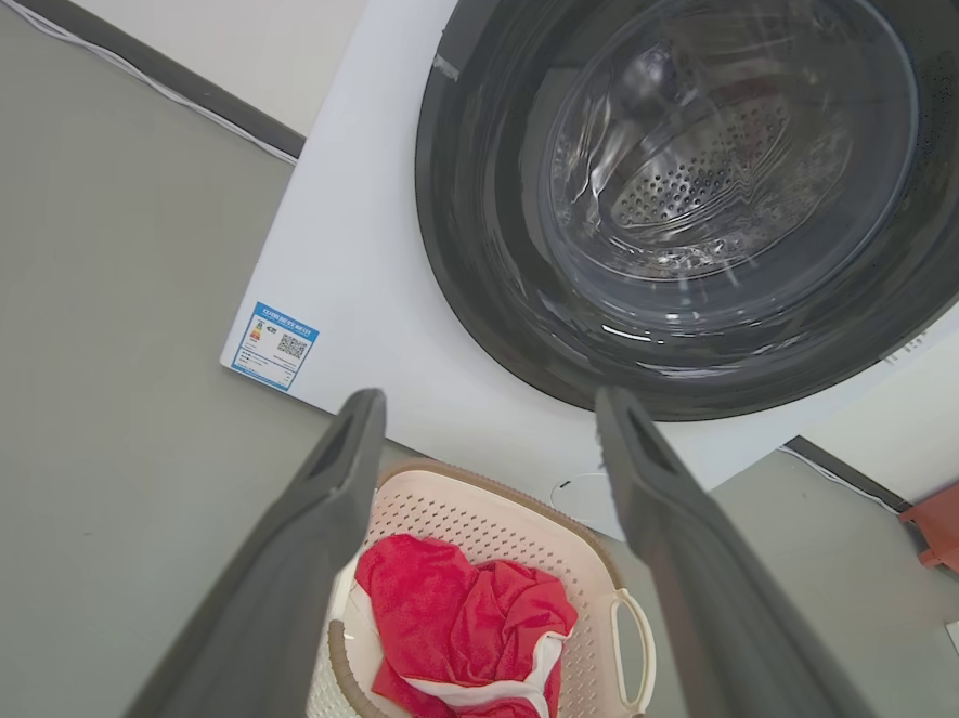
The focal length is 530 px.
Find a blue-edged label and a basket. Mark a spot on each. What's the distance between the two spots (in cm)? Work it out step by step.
Blue-edged label: at (276, 342), depth ≈ 57.1 cm
Basket: at (440, 501), depth ≈ 56.4 cm
Offset in the image plane ≈ 24.5 cm
Depth offset = 57.1 − 56.4 = 0.7 cm
Straight-line distance = √(offset in the image plane² + depth offset²) = √(24.5² + 0.7²) = 24.5 cm
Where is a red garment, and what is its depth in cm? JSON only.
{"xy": [464, 615], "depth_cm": 51.6}
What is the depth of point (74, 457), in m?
0.481
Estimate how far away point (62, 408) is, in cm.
50.5
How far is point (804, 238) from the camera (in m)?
0.498
